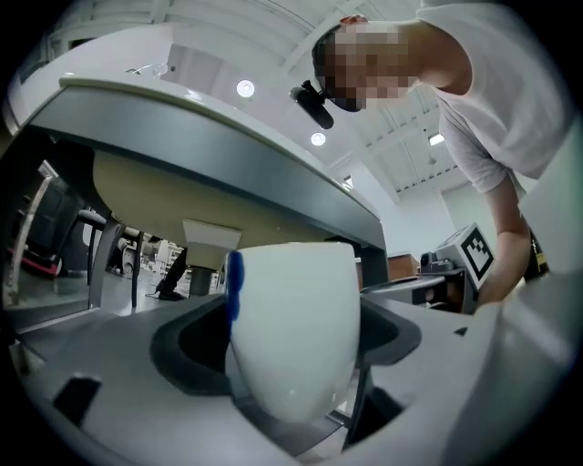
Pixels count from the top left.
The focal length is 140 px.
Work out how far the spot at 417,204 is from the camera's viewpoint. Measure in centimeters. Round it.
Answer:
Somewhere near 266 centimeters.
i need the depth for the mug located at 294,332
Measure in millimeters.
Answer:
Looks like 55 millimeters.
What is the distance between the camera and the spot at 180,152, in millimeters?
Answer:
The depth is 98 millimeters.
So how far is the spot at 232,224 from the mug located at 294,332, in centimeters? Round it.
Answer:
That's roughly 18 centimeters.
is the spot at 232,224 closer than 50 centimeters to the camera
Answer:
Yes
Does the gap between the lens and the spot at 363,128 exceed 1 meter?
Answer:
Yes
